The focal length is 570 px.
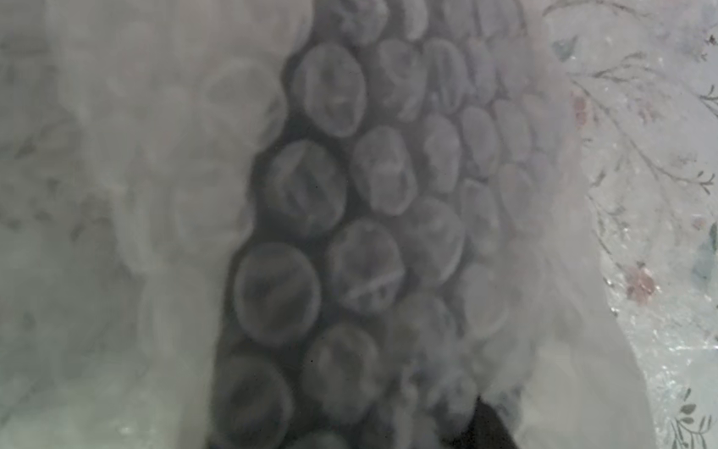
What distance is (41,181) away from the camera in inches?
5.11

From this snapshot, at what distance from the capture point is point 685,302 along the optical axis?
0.264m

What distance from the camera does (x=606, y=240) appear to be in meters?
0.234

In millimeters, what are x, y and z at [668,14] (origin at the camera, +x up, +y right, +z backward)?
(91, 142, -249)

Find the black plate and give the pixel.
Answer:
[372,191]

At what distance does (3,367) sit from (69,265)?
0.076 ft

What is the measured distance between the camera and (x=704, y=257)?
10.63 inches

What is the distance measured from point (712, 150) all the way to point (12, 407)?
29.0 centimetres

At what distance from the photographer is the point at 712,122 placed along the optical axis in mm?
269

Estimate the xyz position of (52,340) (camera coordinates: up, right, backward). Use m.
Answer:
(-0.023, -0.070, -0.136)

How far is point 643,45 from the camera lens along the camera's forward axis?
0.791ft

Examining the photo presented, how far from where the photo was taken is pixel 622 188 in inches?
9.37

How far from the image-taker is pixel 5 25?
0.122 meters
